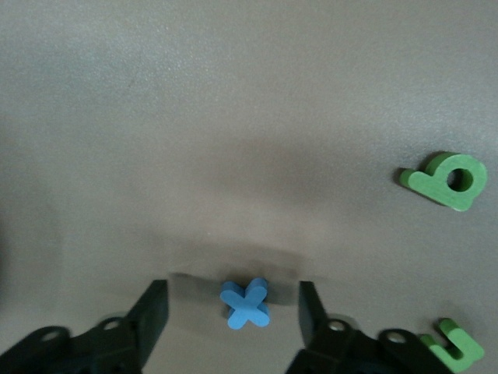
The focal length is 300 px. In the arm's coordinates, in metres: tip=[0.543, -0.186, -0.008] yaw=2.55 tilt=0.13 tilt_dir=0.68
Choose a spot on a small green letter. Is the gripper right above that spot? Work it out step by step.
Small green letter: pixel (429, 183)
Spot straight below the gripper: (232, 304)
Offset right in the image ~ 0.093 m
Offset up in the image ~ 0.067 m
Image right, in the arm's axes = (cos(yaw), sin(yaw)) = (cos(2.55), sin(2.55)) = (-0.830, 0.558)
Image up, in the arm's axes = (-sin(yaw), cos(yaw)) = (-0.558, -0.830)
Move = offset right * image right + offset up * image up = 0.093 * (-0.830, 0.558) + 0.067 * (-0.558, -0.830) = (-0.115, -0.004) m
New position = tip + move = (0.543, -0.186) + (-0.115, -0.004) = (0.428, -0.190) m
Distance to move = sqrt((-0.115)**2 + (-0.004)**2) = 0.115 m
Lined up (within 0.02 m)? 0.115 >= 0.02, so no
